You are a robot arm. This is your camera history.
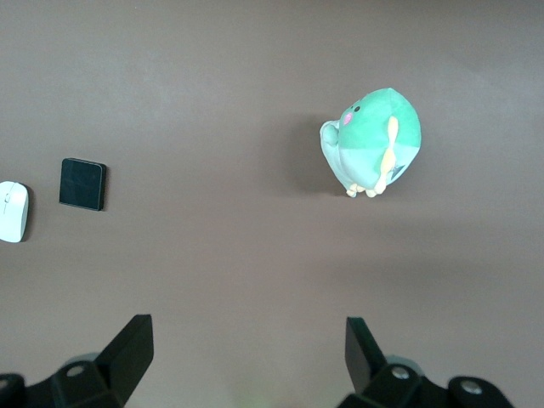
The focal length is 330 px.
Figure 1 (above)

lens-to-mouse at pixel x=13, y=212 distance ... 0.59 meters
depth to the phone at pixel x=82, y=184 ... 0.58 meters
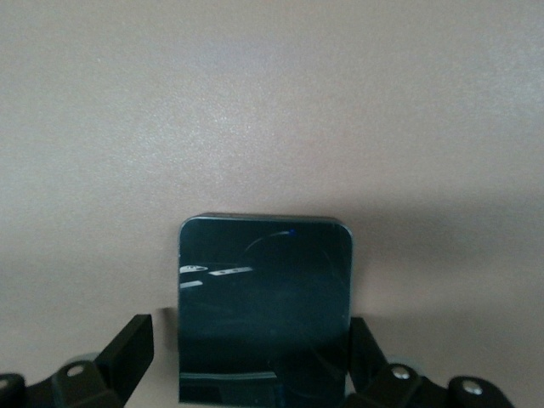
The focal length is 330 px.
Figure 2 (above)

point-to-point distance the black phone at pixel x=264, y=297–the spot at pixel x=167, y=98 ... 0.10 meters
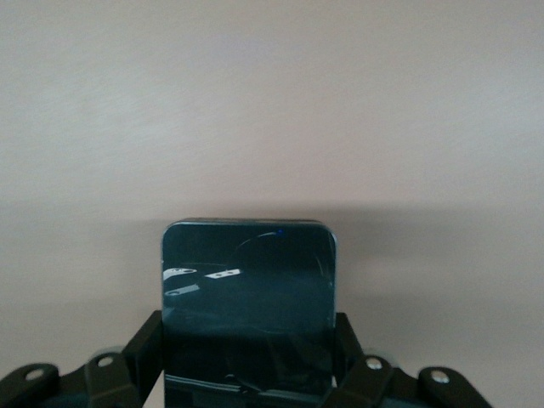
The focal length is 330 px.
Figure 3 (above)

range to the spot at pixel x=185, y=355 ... 0.14 meters
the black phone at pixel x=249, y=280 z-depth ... 0.14 meters
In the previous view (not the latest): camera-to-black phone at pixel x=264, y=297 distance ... 0.14 meters
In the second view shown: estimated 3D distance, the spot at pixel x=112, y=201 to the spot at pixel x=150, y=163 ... 0.03 meters
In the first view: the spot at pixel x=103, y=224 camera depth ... 0.60 meters
